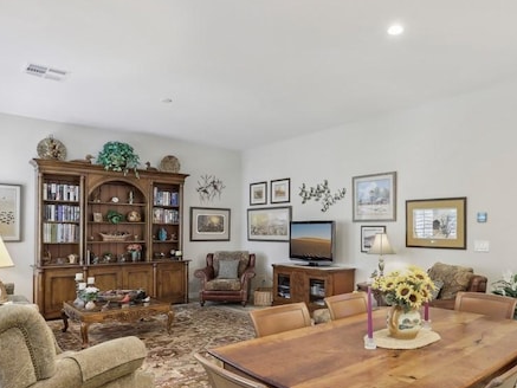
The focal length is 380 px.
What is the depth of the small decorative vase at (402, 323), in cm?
191.2
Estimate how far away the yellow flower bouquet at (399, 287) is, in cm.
187.5
